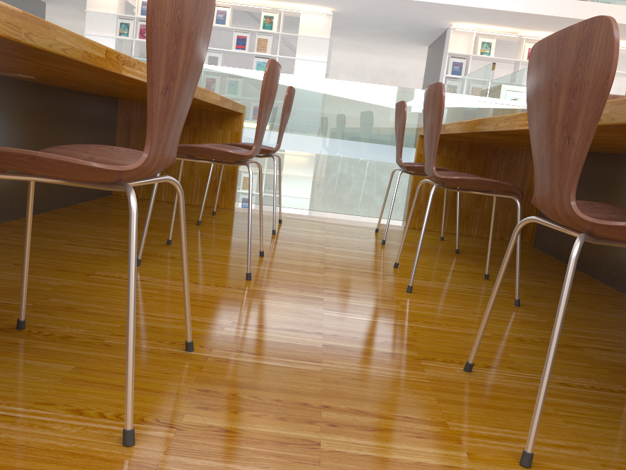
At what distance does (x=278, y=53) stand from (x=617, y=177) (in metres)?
7.32

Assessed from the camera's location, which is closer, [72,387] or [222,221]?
[72,387]

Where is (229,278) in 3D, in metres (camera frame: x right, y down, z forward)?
(-0.27, 0.14, 1.97)

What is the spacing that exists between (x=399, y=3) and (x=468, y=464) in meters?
8.17

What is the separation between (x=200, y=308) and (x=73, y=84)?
1174 millimetres

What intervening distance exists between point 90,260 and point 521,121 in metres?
1.37

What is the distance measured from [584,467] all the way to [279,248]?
1.72 m

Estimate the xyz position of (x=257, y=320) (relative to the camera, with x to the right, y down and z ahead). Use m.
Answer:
(-0.14, 0.22, 1.57)

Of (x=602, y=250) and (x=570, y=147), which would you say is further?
(x=602, y=250)

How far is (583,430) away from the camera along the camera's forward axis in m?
1.16

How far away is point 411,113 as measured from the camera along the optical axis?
3767 millimetres

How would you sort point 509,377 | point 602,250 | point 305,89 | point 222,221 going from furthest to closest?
point 305,89 > point 222,221 > point 602,250 > point 509,377

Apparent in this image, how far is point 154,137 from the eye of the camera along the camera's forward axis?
951 mm

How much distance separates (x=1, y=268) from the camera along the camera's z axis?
1.75m

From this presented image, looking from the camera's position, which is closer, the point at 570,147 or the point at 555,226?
the point at 570,147

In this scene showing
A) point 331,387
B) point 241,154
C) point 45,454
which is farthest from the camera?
point 241,154

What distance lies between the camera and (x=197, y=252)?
2305 mm

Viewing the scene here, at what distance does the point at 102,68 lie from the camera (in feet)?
4.33

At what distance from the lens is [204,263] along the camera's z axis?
7.03 ft

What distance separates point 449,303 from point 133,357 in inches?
52.0

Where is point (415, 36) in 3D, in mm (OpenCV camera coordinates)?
(1705, -3316, 10564)

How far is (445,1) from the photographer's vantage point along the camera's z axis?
26.4 ft

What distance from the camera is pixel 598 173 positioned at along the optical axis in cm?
294
